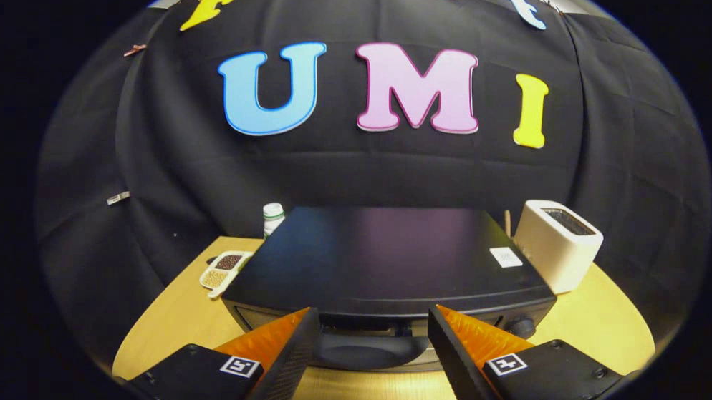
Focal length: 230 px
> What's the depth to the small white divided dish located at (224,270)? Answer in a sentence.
The range from the camera to the small white divided dish located at (224,270) is 49.0 cm.
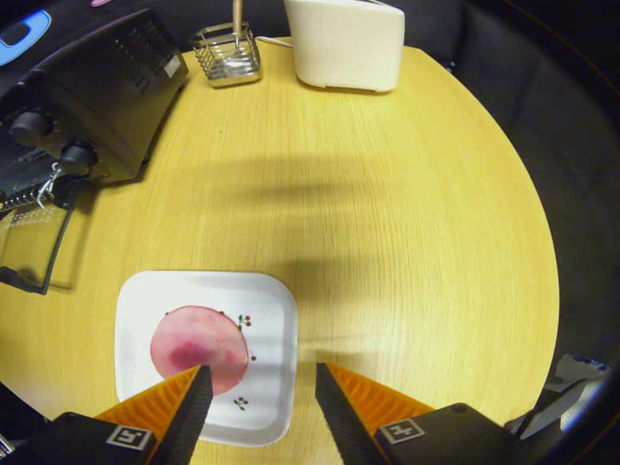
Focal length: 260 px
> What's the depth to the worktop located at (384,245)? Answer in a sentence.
The range from the camera to the worktop located at (384,245) is 20.1 cm.
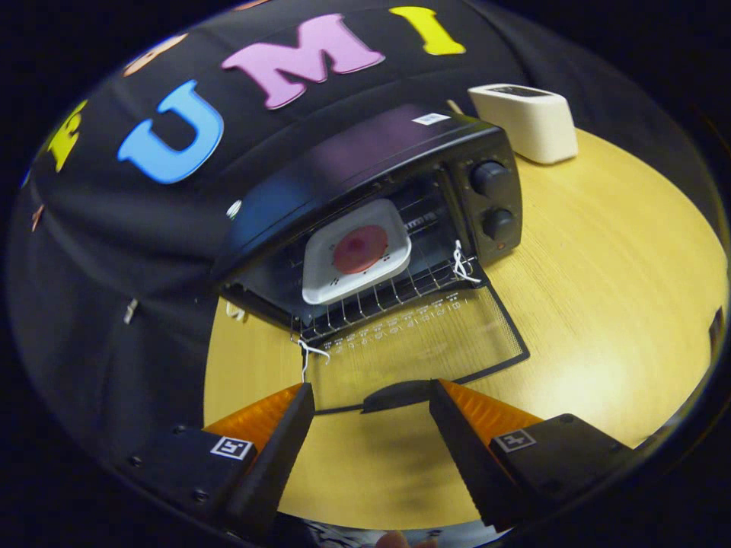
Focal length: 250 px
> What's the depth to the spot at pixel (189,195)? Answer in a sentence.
The range from the camera to the spot at pixel (189,195) is 58.6 cm.
